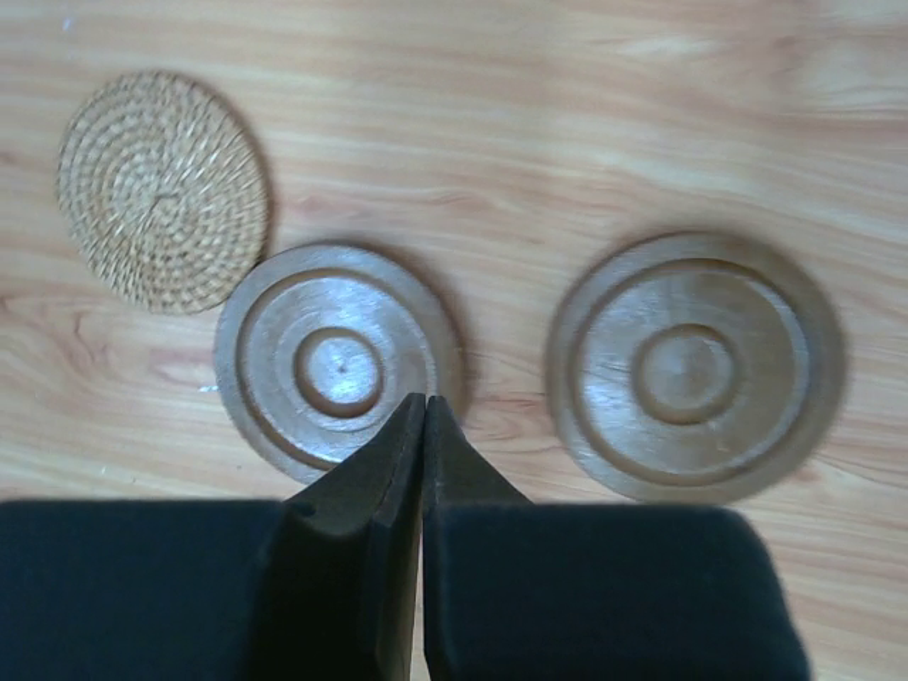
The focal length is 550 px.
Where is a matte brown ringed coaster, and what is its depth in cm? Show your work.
Position in the image: (695, 379)
Endpoints: (548, 368), (844, 368)
Apparent span = 844 − 548 = 296 px
Real span ≈ 10.9 cm
Depth = focal length × real span ÷ apparent span = 550 × 10.9 ÷ 296 = 20.3 cm
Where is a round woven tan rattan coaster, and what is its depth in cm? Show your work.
Position in the image: (162, 187)
Endpoints: (110, 84), (219, 302)
Apparent span = √((219 − 110)² + (302 − 84)²) = 244 px
Real span ≈ 10.1 cm
Depth = focal length × real span ÷ apparent span = 550 × 10.1 ÷ 244 = 22.8 cm
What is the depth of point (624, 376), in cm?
21.5
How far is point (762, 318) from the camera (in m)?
0.20
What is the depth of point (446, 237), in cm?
22.1
